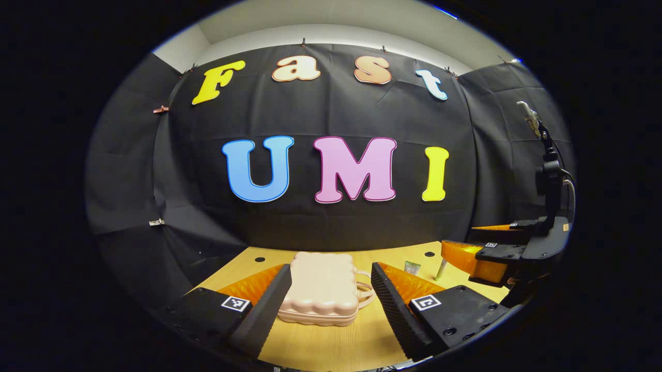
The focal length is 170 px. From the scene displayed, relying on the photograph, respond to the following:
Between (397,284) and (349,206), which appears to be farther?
(349,206)

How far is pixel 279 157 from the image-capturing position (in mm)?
669

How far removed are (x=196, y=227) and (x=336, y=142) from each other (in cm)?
90.3

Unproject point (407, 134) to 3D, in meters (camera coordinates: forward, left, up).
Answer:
(0.711, -0.377, 0.307)

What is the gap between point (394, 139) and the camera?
2.328 ft

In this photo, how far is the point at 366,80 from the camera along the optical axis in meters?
0.671

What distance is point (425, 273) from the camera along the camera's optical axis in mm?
556

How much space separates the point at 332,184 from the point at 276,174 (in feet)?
0.813

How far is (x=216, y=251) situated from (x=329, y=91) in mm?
1152

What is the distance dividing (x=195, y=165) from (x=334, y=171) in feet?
2.391

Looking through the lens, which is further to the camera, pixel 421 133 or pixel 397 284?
pixel 421 133

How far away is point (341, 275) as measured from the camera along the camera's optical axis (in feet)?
1.350

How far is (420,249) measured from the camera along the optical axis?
2.540 feet

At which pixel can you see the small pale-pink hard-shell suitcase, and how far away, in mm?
(321, 287), 353 mm

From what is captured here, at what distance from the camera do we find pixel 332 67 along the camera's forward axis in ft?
2.097

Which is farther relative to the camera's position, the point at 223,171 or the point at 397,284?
the point at 223,171

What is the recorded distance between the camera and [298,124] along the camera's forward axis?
2.186 ft

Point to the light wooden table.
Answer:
[331,340]

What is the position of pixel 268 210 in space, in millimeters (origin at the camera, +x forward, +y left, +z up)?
(728, 290, -111)
